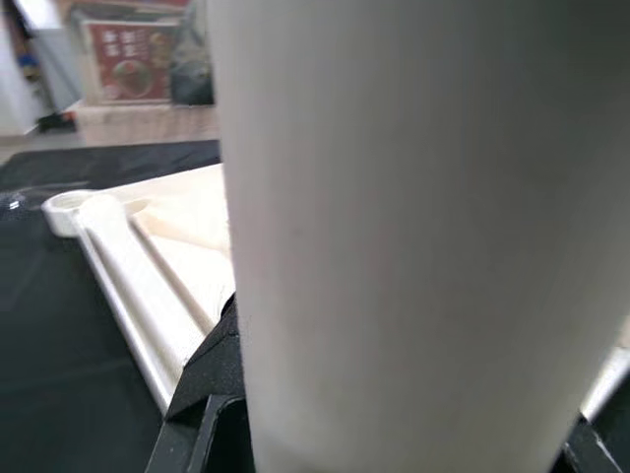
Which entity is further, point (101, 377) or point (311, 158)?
point (101, 377)

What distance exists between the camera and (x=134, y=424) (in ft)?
0.827

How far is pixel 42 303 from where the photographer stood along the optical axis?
1.143ft

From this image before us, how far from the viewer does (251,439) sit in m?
0.066

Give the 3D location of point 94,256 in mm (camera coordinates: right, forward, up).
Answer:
(-198, 355, -22)

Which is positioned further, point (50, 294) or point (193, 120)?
point (193, 120)

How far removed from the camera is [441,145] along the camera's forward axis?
0.135 feet

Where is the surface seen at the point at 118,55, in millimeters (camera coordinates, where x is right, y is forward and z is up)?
(-457, 920, 408)

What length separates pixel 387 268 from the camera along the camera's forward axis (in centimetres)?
4.8

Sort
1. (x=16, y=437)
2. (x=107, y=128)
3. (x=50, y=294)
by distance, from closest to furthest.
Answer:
(x=16, y=437)
(x=50, y=294)
(x=107, y=128)

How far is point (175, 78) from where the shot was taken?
0.949 meters

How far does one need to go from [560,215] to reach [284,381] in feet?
0.142

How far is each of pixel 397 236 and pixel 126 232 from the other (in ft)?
1.273

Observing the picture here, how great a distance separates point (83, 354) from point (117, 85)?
2.757 feet

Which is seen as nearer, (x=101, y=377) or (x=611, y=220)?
(x=611, y=220)

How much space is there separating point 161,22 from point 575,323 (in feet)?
3.477

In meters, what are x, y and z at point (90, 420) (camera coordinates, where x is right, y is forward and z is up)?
(-0.145, 0.255, -0.120)

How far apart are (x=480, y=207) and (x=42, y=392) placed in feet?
1.069

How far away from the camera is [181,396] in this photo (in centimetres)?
6.6

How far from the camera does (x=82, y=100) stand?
0.975m

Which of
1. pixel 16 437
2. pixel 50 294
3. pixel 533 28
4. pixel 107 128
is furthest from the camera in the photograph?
pixel 107 128

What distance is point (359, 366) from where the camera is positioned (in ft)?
0.180
